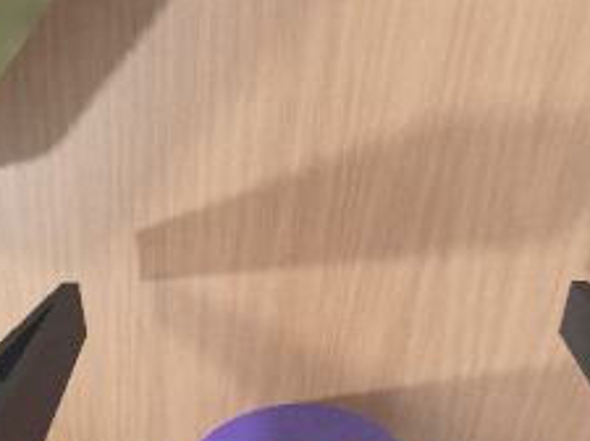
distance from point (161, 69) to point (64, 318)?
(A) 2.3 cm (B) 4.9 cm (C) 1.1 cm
B
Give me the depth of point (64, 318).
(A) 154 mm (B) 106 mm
B
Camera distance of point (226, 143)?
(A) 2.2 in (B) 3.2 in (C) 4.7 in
C
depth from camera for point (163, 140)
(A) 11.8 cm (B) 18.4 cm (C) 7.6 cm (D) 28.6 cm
A
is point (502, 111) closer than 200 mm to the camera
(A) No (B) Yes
B
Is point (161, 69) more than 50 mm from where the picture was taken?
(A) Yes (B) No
A
